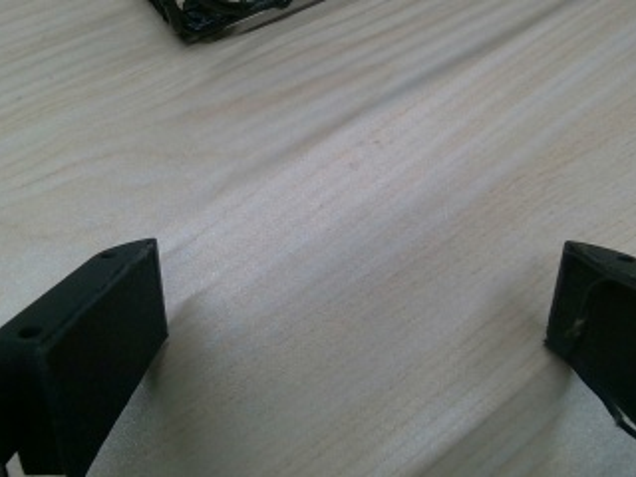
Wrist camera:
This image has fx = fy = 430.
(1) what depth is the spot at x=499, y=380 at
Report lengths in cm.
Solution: 9.5
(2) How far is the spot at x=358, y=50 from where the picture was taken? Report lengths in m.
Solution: 0.142
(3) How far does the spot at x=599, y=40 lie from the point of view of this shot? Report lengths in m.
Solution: 0.144
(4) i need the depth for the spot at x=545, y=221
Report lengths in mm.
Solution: 113
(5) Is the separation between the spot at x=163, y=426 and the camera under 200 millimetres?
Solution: Yes
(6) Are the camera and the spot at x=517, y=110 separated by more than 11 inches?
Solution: No
